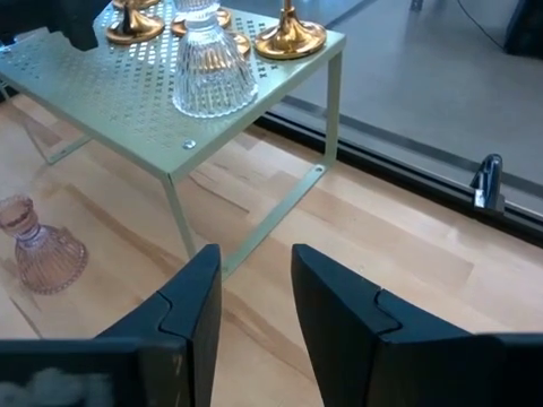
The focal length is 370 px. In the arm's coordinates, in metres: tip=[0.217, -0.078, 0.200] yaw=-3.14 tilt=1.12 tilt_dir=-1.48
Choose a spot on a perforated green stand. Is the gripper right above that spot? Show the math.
Perforated green stand: at (113, 84)
Where the gripper would land: below the image
Gap right in the image: about -0.128 m
Gap up in the image: about 0.242 m
Image right, in the arm's axes = (cos(yaw), sin(yaw)) = (cos(-3.14), sin(-3.14)) = (-1.000, -0.002)
Image up, in the arm's axes = (-sin(yaw), cos(yaw)) = (0.002, -1.000)
Move = gap right * image right + gap up * image up = -0.128 * (-1.000, -0.002) + 0.242 * (0.002, -1.000) = (0.128, -0.242) m
New position = tip + move = (0.217, -0.078) + (0.128, -0.242) = (0.345, -0.320) m
Distance to move = sqrt(0.128^2 + (-0.242)^2) = 0.274 m
Lined up (within 0.02 m)? 0.274 >= 0.02, so no
